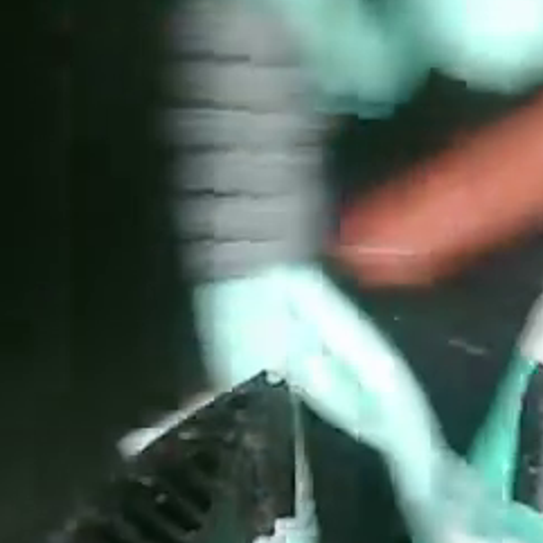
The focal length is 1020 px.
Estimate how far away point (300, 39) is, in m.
0.130
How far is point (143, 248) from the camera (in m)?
0.145
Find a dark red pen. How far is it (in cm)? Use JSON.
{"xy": [496, 181], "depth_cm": 14.3}
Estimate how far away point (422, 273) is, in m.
0.148
